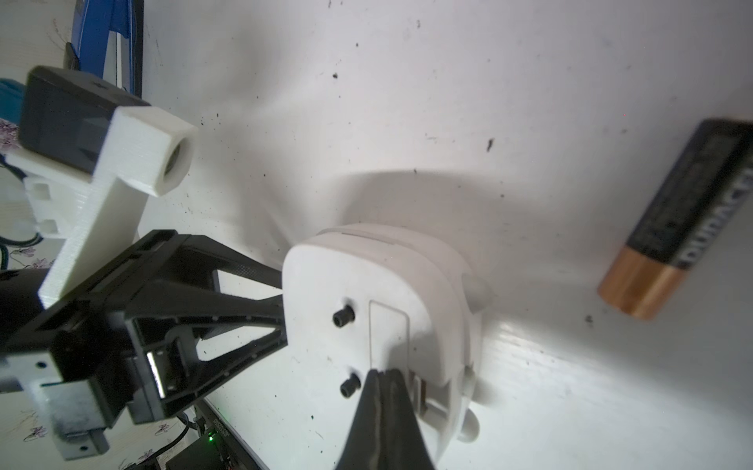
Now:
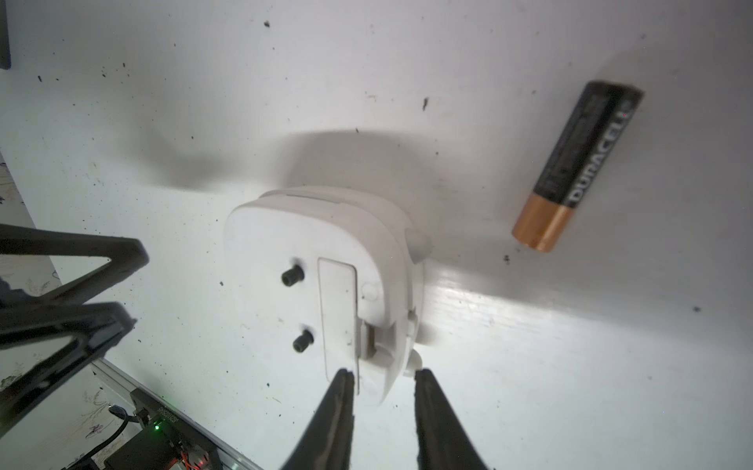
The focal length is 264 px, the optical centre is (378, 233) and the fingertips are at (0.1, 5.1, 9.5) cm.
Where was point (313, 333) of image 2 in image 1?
[361, 378]
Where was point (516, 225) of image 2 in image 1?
[603, 282]
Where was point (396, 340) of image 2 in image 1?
[451, 399]
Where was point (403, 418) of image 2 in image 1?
out of view
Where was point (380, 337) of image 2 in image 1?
[432, 393]
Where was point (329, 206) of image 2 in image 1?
[383, 248]
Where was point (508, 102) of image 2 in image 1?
[590, 142]
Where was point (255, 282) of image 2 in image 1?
[308, 318]
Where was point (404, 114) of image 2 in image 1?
[466, 155]
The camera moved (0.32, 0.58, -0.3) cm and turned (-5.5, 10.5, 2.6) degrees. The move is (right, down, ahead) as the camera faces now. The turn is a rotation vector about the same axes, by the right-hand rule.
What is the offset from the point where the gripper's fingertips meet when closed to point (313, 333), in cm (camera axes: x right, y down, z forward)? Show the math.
Same point in image 1: (361, 378)
Lens distortion: small, but non-square pixels can throw off triangulation
Depth by eye: about 11.5 cm
Right of the camera: about -2.8 cm
Down from the camera: about 4.1 cm
Offset = (right, down, depth) - fingertips = (-2.8, 4.1, 11.5) - (0.1, 5.1, 9.5) = (-2.9, -1.0, 2.0) cm
Is that point where the fingertips would close? no
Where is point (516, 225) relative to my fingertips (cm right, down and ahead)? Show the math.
Same point in image 1: (603, 282)
Lens distortion: small, but non-square pixels can throw off triangulation
Depth by eye: about 9.4 cm
Right of the camera = (x - centre x) * depth / focal length = (516 - 378) * 9.4 / 264 = 4.9 cm
Down from the camera = (y - centre y) * depth / focal length = (225 - 233) * 9.4 / 264 = -0.3 cm
Offset = (right, down, depth) - fingertips = (4.9, -0.3, 9.4) - (0.1, 5.1, 9.5) = (4.8, -5.4, -0.1) cm
Is that point where the fingertips would close? no
